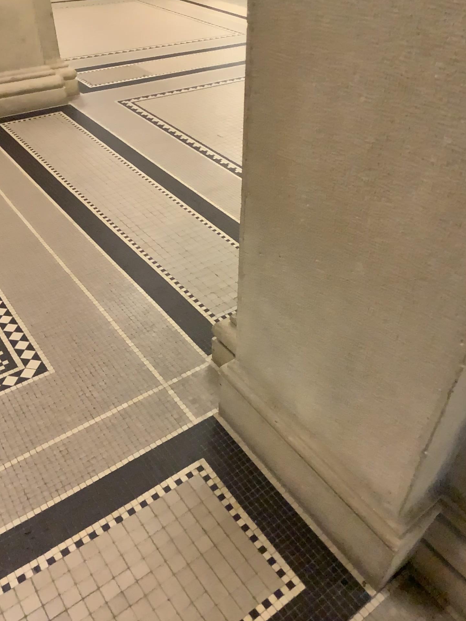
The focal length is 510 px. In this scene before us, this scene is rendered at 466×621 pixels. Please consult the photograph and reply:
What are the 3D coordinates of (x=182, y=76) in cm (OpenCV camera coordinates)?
(-49, -225, 492)

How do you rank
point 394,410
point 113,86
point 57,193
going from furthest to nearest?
point 113,86 > point 57,193 > point 394,410

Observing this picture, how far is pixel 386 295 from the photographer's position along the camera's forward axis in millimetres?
970

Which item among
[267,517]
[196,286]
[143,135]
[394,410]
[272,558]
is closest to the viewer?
[394,410]

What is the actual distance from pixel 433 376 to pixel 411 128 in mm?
443

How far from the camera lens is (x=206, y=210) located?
288cm

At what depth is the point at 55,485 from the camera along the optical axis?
5.08 ft

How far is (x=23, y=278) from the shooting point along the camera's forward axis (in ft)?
7.71

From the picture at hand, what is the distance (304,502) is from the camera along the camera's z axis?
147 centimetres

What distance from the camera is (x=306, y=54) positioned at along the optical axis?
2.97 feet

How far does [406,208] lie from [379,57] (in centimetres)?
24

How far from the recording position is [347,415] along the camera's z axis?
1.22 m

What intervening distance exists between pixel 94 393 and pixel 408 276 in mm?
1276

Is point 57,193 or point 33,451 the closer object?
point 33,451

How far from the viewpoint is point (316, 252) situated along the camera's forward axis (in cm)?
109

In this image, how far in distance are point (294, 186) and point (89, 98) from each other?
12.6ft

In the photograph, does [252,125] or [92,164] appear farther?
[92,164]

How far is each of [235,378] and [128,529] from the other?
0.53 meters

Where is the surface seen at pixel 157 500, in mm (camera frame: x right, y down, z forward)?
(-221, 559, 1518)

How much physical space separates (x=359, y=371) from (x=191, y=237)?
1698mm

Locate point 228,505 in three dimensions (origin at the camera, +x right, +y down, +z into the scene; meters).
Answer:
(-0.01, 0.57, 1.51)

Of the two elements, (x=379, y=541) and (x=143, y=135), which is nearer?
(x=379, y=541)

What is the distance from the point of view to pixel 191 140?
368 cm
